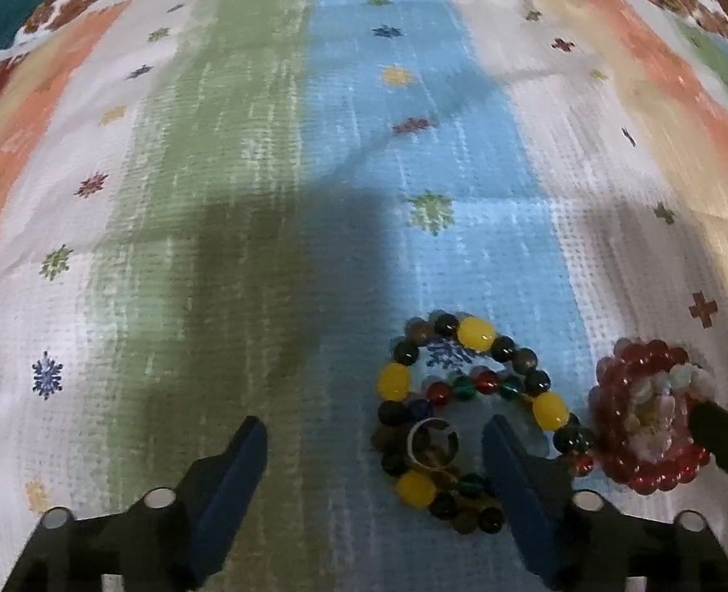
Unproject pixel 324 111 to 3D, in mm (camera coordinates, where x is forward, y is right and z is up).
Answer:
(198, -22, 102)

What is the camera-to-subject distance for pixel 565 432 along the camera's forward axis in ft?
0.377

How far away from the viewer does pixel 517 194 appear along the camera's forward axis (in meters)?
0.170

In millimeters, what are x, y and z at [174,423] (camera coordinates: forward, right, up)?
(131, -73, -47)

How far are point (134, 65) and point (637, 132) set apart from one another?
371 mm

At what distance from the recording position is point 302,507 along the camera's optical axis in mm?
119

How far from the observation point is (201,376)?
0.139 meters

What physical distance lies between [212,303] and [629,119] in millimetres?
275

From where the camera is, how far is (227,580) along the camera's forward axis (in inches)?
4.13

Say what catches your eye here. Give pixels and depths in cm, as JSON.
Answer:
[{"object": "striped cloth", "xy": [255, 174], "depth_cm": 17.9}]

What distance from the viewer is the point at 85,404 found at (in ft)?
0.430

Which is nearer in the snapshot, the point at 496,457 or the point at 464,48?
the point at 496,457

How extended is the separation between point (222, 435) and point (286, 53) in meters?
0.235

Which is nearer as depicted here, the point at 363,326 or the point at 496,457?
the point at 496,457

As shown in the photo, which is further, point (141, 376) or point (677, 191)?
point (677, 191)

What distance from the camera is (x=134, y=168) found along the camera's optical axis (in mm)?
185

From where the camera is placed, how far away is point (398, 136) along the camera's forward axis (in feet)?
0.612

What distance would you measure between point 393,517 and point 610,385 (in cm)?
10.0
